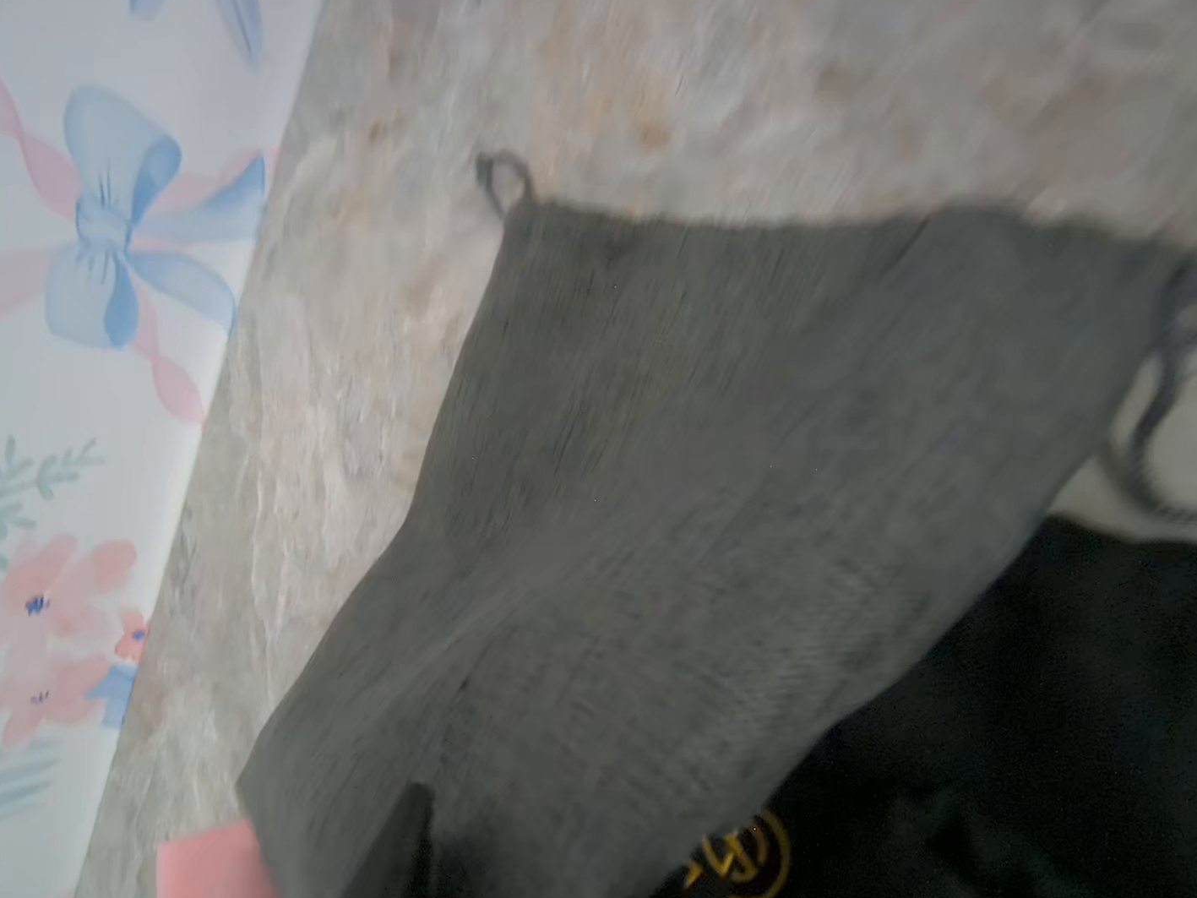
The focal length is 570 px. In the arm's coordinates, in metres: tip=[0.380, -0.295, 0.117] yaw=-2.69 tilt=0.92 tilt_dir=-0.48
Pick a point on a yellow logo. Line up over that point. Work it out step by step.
Yellow logo: pixel (748, 860)
Where the gripper would land: (714, 724)
Error right in the picture ≈ 0.006 m
Error up in the picture ≈ -0.033 m
Picture right, in the arm's axes = (cos(yaw), sin(yaw)) = (cos(-2.69), sin(-2.69)) = (-0.900, -0.436)
Picture up, in the arm's axes = (-sin(yaw), cos(yaw)) = (0.436, -0.900)
Move = error right * picture right + error up * picture up = 0.006 * (-0.900, -0.436) + (-0.033) * (0.436, -0.900) = (-0.020, 0.027) m
New position = tip + move = (0.380, -0.295) + (-0.020, 0.027) = (0.360, -0.268) m
Distance to move = sqrt((-0.020)^2 + 0.027^2) = 0.034 m
Already lined up (within 0.02 m)? 0.034 >= 0.02, so no
